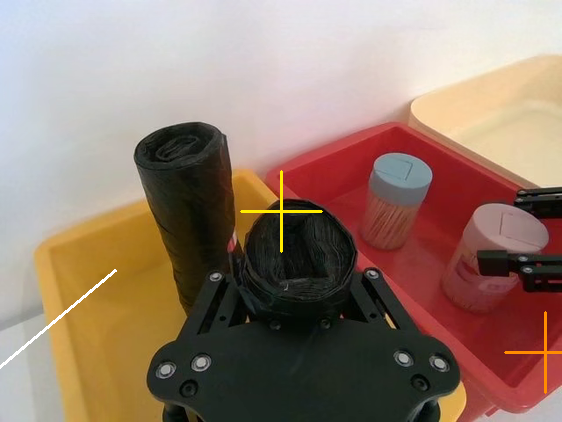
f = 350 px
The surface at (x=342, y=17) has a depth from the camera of 29.9 cm.
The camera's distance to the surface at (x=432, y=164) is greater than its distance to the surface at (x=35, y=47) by 18.0 cm.
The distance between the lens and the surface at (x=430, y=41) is 39.6 cm.
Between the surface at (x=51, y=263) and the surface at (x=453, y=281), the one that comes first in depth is the surface at (x=51, y=263).
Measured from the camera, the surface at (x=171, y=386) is 10.3 cm away.
